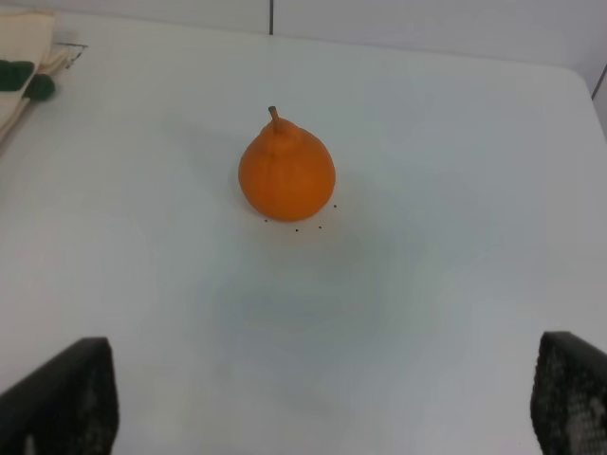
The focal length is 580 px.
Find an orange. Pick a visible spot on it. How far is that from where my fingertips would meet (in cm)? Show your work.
Where the fingertips would meet: pixel (317, 372), depth: about 12.0 cm
Orange: pixel (285, 175), depth: about 45.6 cm
Ahead = object depth - fingertip depth = 45.6 - 12.0 = 33.6 cm
Right of the fingertips: about -1.8 cm
Down from the fingertips: about -7.1 cm
Total distance = sqrt(ahead^2 + right^2 + down^2) = sqrt(33.6^2 + (-1.8)^2 + (-7.1)^2) = 34.4 cm
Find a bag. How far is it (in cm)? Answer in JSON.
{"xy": [24, 43], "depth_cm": 61.8}
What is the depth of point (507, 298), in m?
0.458
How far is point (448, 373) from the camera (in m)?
0.413
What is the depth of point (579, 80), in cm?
66.0
